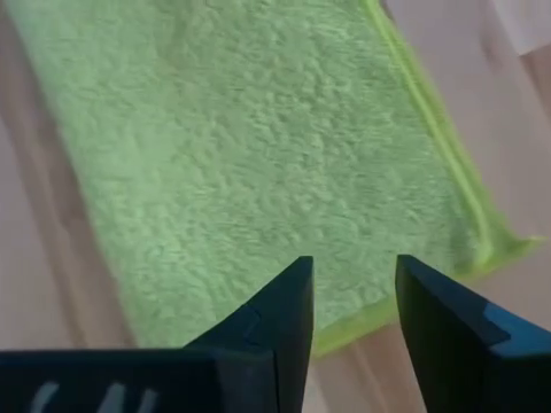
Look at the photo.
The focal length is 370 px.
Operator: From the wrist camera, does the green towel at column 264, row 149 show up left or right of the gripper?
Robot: My answer: left.
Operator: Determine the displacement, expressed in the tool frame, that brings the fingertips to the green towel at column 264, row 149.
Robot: Move the gripper 3.4 cm left, 2.2 cm up and 6.6 cm forward.
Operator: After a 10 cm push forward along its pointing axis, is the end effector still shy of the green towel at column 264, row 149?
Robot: No
